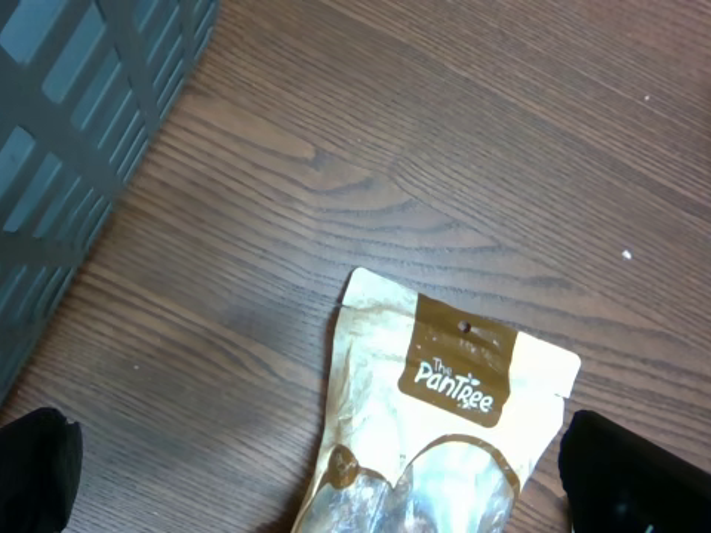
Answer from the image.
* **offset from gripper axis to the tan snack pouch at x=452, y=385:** 86 mm right / 111 mm down.
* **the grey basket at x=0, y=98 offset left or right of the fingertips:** 71 mm left.
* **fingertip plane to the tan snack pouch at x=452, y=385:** 148 mm.
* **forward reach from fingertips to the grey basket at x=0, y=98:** 48 mm.
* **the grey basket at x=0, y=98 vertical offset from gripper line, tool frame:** 59 mm up.
